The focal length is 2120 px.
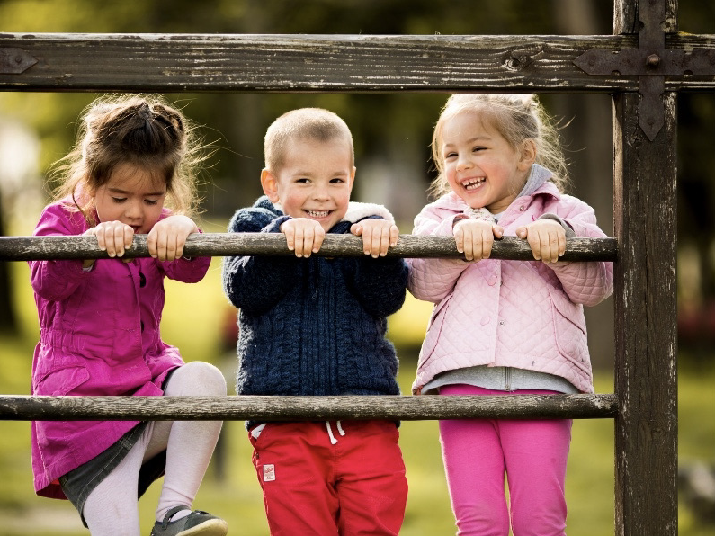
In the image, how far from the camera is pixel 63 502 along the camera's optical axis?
731 inches

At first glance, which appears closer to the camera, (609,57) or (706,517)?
(609,57)

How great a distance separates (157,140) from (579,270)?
1229 millimetres

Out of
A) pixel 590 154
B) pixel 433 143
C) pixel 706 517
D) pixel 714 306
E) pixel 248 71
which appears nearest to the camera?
pixel 248 71

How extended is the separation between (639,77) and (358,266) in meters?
0.98

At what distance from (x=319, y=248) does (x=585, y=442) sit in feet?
52.9

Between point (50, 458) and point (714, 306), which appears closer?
point (50, 458)

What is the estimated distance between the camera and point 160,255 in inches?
198

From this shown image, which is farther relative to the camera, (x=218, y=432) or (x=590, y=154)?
(x=590, y=154)

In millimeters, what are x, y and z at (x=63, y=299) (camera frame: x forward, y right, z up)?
(5813, -808, -88)

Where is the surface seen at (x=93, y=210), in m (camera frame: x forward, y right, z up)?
(5.92, -0.74, 0.16)

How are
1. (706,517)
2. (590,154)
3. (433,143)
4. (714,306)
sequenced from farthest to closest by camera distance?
(714,306), (590,154), (706,517), (433,143)

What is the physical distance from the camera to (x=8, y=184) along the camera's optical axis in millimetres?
32282

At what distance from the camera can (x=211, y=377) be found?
19.0 feet

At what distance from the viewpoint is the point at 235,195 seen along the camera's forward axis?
30657 mm

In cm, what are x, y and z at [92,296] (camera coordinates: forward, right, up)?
(582, -73, -8)

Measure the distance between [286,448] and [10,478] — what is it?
14.1 meters

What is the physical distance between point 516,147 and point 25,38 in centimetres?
173

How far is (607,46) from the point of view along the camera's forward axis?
5230 mm

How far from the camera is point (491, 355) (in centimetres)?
576

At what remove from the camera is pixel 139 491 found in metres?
5.99

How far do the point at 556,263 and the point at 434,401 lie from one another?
2.22ft

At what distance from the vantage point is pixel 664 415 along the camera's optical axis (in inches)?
209
